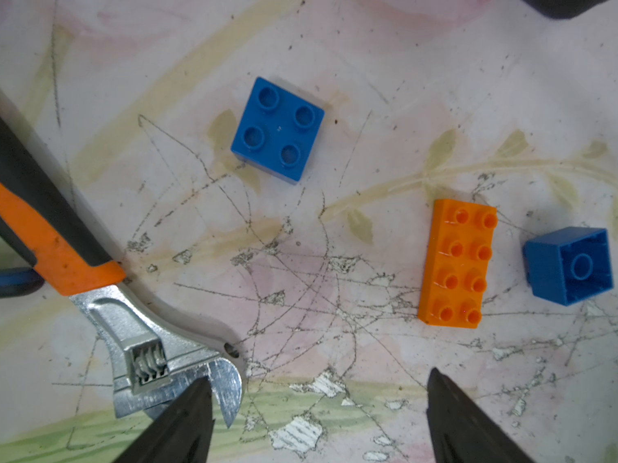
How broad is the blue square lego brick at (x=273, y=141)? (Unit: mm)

31

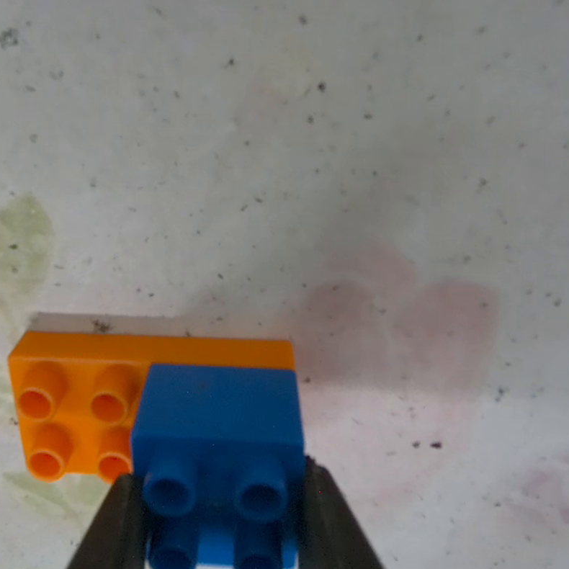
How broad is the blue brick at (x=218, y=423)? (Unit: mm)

30

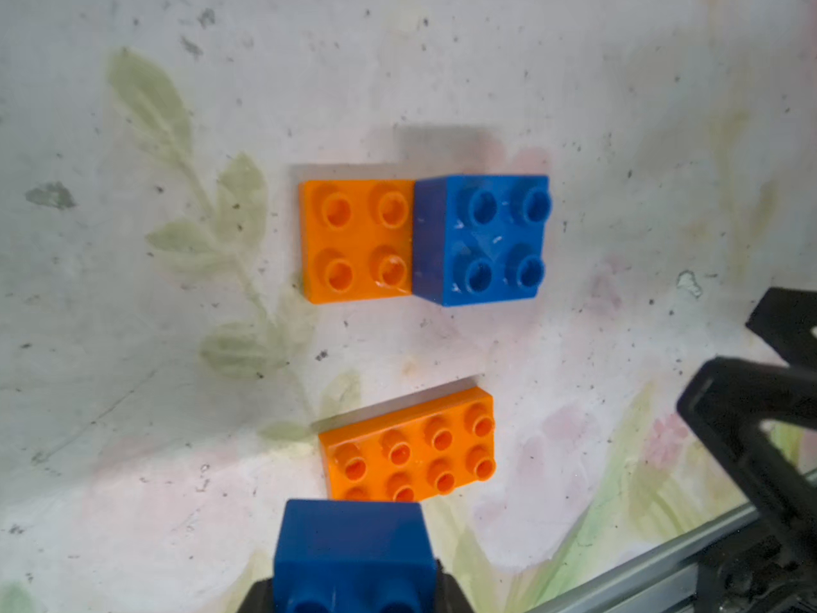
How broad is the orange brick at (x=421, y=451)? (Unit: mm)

33

